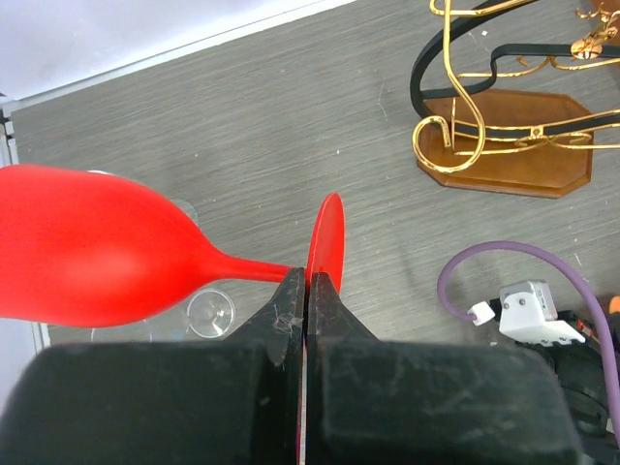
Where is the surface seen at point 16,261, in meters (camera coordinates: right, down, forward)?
(-0.121, 0.011, 0.154)

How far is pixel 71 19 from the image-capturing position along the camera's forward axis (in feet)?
1.573

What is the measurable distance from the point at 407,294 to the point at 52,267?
0.416m

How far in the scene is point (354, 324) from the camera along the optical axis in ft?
0.300

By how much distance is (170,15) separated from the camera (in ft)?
1.688

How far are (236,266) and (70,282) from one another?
0.224 ft

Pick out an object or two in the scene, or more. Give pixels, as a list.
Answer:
- red wine glass (87, 257)
- clear glass (211, 312)

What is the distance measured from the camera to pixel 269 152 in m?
0.533

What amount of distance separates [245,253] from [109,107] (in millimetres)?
307

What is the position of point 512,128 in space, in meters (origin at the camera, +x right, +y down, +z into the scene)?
(0.256, -0.134, 0.475)

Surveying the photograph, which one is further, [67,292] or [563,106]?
[563,106]

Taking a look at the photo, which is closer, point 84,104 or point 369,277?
point 369,277

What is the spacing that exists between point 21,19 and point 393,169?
50.0 centimetres

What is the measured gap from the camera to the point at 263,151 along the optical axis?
53.4 centimetres

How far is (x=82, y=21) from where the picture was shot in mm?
485

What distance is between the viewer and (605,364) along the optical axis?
0.342 metres

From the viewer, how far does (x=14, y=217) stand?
6.23 inches
